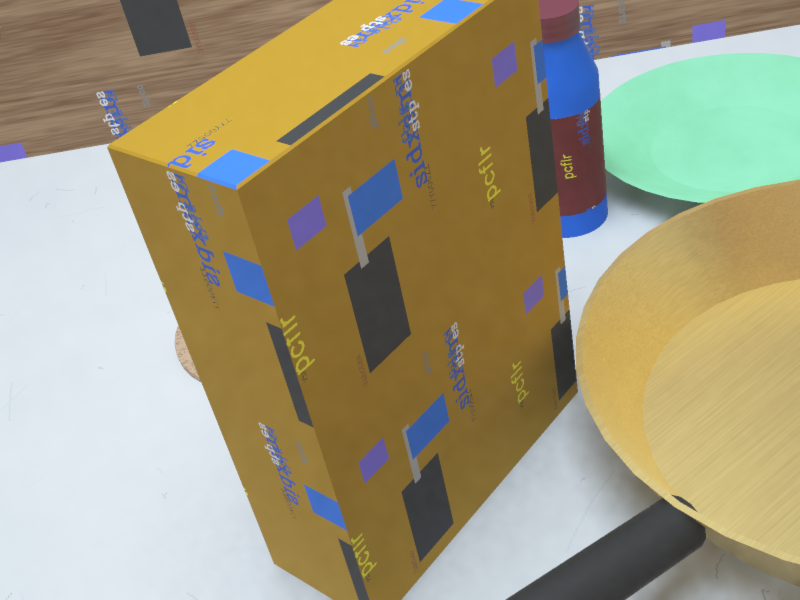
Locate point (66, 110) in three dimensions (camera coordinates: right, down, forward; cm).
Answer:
(-34.0, -19.3, 108.4)

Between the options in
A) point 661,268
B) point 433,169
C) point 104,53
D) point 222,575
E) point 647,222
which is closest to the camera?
point 433,169

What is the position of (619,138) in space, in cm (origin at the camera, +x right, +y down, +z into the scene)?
(13.3, -9.8, 64.4)

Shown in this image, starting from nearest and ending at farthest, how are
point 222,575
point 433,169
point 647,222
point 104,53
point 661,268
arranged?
point 433,169
point 222,575
point 661,268
point 647,222
point 104,53

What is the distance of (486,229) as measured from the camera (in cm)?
39.8

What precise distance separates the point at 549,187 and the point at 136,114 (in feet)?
2.476

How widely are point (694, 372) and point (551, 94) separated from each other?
0.158m

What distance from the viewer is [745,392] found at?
47.8 cm

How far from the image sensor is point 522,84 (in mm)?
389

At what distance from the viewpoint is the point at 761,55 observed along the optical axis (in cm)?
67.5

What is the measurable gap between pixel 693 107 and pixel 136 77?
23.78 inches

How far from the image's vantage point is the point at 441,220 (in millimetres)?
373

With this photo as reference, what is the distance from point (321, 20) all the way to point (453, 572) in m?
0.224

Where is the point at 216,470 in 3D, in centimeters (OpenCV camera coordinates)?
(-8.7, 8.1, 50.4)

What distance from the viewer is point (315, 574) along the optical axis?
429 mm

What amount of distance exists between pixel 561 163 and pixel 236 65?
25.5 cm

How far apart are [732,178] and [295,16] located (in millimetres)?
551

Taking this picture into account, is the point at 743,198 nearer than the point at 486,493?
No

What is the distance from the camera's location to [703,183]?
608 mm

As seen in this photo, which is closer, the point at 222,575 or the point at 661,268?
the point at 222,575

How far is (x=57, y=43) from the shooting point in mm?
1039

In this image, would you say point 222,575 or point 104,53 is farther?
point 104,53

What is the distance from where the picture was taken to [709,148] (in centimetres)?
63.5
